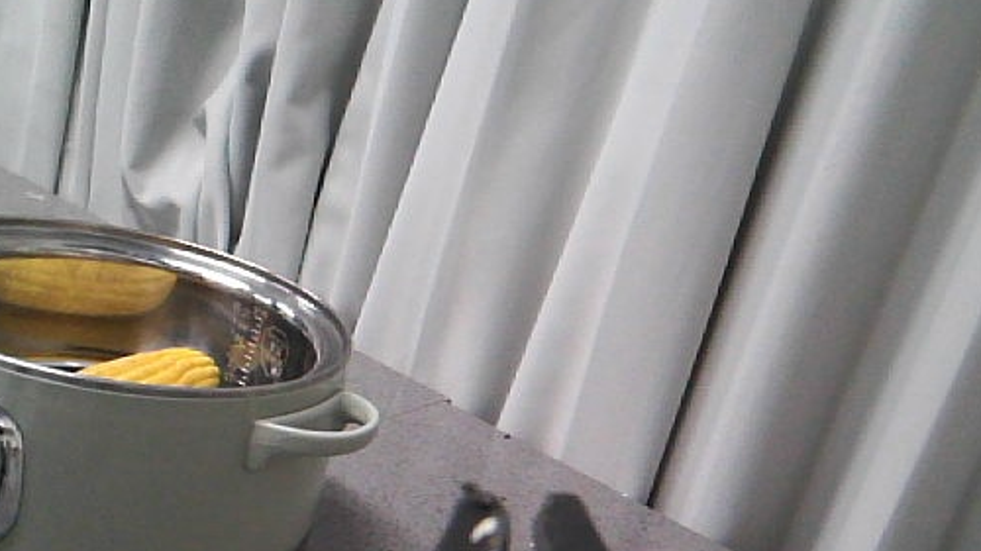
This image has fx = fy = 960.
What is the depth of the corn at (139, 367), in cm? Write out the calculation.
True size ≈ 8.1 cm
Edge pixels: (85, 367), (218, 367)
Size in the image = 218 − 85 = 133 px
Distance from the camera = focal length × true size ÷ size in the image = 960 × 8.1 ÷ 133 = 58.5 cm
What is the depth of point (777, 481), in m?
0.776
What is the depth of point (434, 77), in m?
0.886
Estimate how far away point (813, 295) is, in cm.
72.9
